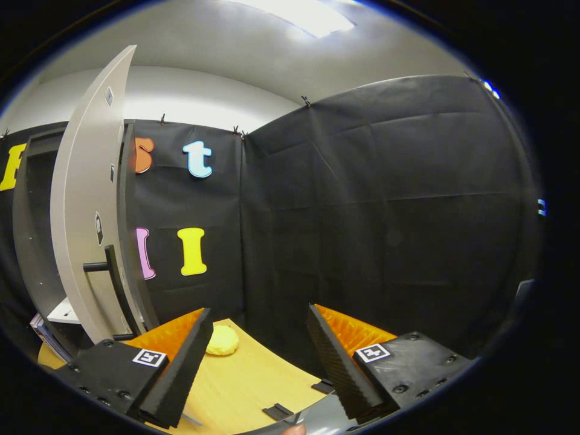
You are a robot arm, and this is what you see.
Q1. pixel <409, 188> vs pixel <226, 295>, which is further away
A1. Pixel <226, 295>.

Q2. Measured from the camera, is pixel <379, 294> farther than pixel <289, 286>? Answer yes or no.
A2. No.

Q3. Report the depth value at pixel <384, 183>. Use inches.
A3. Approx. 23.5 inches.

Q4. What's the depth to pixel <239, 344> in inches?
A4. Approx. 21.6 inches.

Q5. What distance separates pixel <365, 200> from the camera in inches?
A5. Approx. 25.3 inches.

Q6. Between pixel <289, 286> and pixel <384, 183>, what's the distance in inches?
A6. Approx. 24.5 inches.

